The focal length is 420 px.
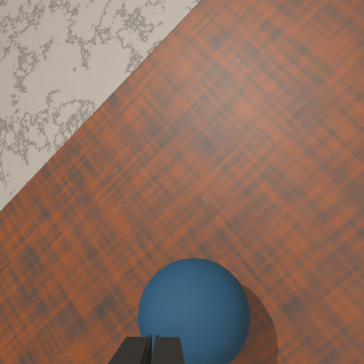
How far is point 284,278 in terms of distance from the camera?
0.226 meters

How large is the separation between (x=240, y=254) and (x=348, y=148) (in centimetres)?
8.3

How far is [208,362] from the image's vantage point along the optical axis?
18.9cm

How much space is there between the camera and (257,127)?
0.244 m

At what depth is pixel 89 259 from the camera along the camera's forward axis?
0.894 feet

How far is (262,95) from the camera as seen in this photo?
245 millimetres

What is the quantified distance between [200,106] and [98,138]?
74 mm

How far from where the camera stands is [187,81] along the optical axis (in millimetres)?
264

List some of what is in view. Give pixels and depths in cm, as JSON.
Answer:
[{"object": "ball", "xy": [196, 310], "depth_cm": 18.6}]

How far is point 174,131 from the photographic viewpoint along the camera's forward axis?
0.263 metres

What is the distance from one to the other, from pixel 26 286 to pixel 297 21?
24.2 cm

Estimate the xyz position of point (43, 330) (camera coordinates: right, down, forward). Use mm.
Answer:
(-91, 97, 277)

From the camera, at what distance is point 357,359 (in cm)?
20.8

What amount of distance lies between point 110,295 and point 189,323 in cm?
9.2

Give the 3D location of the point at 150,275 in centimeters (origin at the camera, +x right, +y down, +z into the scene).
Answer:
(-1.9, 5.7, 25.5)
